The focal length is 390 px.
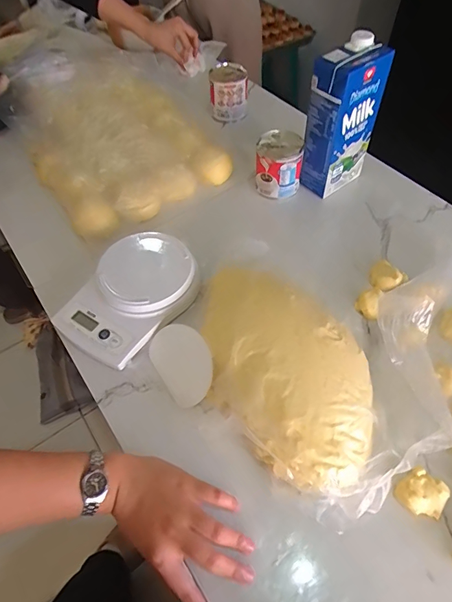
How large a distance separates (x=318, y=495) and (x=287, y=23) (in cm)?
162.8

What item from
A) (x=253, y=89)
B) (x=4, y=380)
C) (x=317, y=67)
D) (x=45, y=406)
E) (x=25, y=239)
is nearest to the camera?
(x=317, y=67)

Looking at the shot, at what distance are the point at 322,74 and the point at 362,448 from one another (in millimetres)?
449

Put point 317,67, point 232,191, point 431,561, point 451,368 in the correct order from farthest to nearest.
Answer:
point 232,191, point 317,67, point 451,368, point 431,561

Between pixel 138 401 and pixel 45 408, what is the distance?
963 mm

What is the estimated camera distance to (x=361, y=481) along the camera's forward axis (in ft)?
1.226

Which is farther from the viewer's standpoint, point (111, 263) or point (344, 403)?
point (111, 263)

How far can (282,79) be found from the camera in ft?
5.188

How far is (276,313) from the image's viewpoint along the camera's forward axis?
0.440m

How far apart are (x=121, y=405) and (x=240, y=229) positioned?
0.277 meters

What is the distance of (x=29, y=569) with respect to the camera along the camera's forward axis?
3.315 ft

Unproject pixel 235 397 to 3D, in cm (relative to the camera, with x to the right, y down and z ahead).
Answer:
(1.0, 10.1, 40.9)

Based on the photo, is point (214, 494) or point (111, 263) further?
point (111, 263)

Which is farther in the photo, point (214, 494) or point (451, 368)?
point (451, 368)

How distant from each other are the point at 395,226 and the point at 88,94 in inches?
21.88

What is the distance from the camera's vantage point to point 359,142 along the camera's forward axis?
0.572m

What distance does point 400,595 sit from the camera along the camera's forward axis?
13.70 inches

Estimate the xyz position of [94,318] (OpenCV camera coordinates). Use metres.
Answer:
(-0.165, 0.022, 0.490)

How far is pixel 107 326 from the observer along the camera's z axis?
18.81 inches

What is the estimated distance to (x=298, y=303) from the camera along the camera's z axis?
45.3cm

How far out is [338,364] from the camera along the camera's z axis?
41.1cm

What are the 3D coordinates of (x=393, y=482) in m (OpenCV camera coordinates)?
(0.167, 0.182, 0.389)

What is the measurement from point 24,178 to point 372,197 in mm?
711
